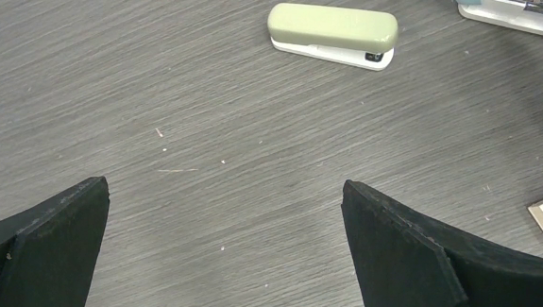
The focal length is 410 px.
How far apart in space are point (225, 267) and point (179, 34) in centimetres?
22.2

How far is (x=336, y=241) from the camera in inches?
12.97

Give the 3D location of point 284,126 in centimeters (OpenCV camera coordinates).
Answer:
(1.1, -2.4, 35.5)

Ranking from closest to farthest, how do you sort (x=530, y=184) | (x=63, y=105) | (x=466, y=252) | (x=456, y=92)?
(x=466, y=252), (x=530, y=184), (x=456, y=92), (x=63, y=105)

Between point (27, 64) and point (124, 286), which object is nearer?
point (124, 286)

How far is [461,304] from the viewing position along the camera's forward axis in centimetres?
7.8

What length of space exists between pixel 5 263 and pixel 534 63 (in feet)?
1.27

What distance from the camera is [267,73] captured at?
36.8 centimetres

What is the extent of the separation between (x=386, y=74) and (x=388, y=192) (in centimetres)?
10.1

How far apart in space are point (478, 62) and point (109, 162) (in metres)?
0.33

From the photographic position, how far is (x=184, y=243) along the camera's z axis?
34.1 centimetres

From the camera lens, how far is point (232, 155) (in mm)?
354

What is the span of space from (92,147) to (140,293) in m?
0.14

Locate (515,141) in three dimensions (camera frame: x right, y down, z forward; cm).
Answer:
(18.8, -1.0, 33.4)

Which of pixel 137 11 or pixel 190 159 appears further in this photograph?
pixel 137 11

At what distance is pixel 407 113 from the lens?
0.35 meters

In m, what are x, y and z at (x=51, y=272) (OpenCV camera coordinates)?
(-0.055, 0.030, 0.098)

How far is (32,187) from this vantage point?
0.37 m

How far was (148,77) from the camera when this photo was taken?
1.246 feet

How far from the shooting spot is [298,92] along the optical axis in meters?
0.36

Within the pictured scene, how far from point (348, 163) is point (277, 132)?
0.07 meters

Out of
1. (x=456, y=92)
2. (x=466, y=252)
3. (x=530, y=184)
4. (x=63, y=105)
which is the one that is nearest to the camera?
(x=466, y=252)

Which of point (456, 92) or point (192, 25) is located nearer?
point (456, 92)
